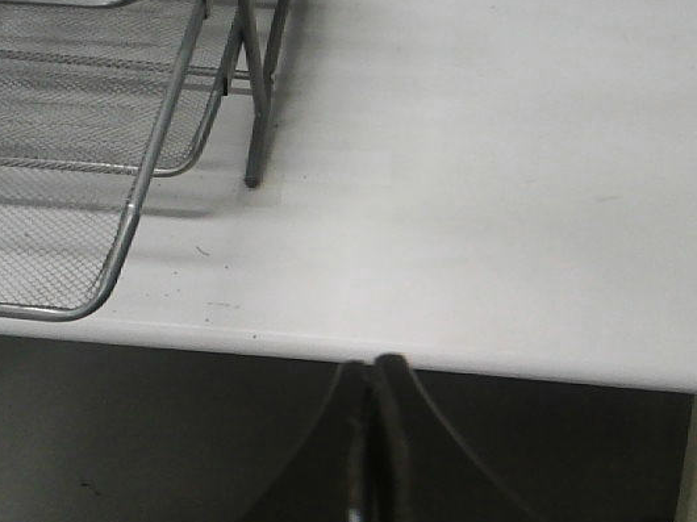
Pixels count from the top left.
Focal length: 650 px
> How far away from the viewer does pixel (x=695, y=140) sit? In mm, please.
457 mm
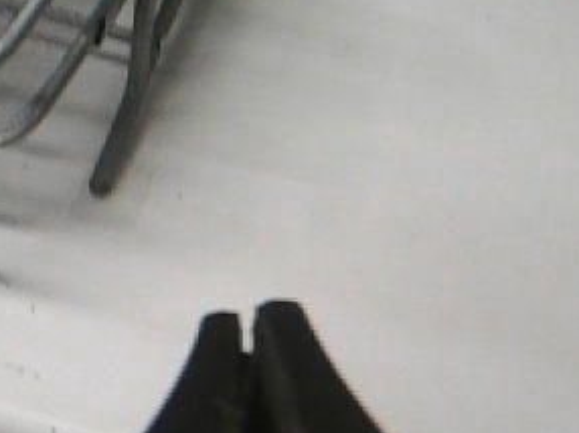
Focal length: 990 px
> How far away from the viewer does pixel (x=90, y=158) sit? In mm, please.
462 mm
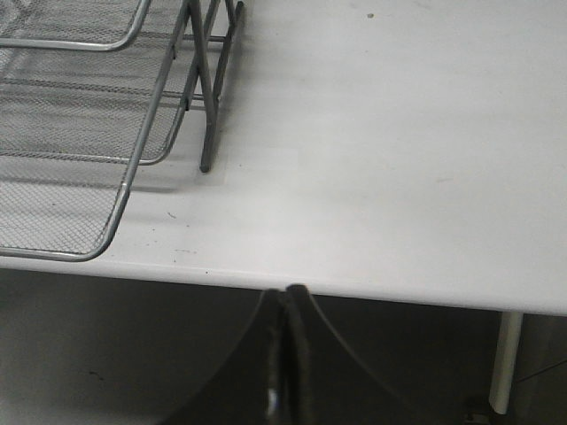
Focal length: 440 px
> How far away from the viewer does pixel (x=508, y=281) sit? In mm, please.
385 mm
